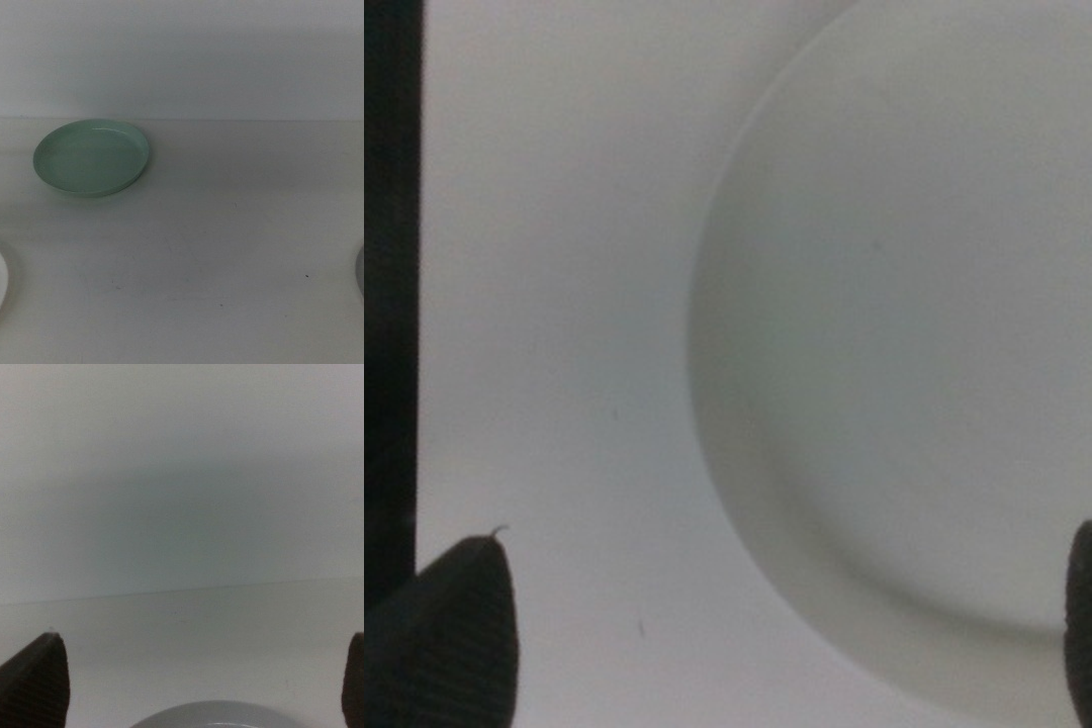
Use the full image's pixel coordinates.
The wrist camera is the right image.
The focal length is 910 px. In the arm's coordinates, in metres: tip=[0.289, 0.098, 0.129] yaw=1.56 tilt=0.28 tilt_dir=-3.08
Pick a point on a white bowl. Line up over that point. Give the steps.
White bowl: pixel (1060, 347)
Where the gripper would land: (788, 434)
Error right in the image ~ 0.068 m
Error up in the image ~ 0.020 m
Image right, in the arm's axes = (cos(yaw), sin(yaw)) = (cos(1.56), sin(1.56)) = (0.011, 1.000)
Image up, in the arm's axes = (-sin(yaw), cos(yaw)) = (-1.000, 0.011)
Move = error right * image right + error up * image up = 0.068 * (0.011, 1.000) + 0.020 * (-1.000, 0.011) = (-0.019, 0.068) m
Target = tip + move = (0.289, 0.098) + (-0.019, 0.068) = (0.270, 0.166) m
Distance to move = sqrt((-0.019)**2 + 0.068**2) = 0.071 m
Lined up before the move (within 0.02 m)? 0.071 >= 0.02, so no
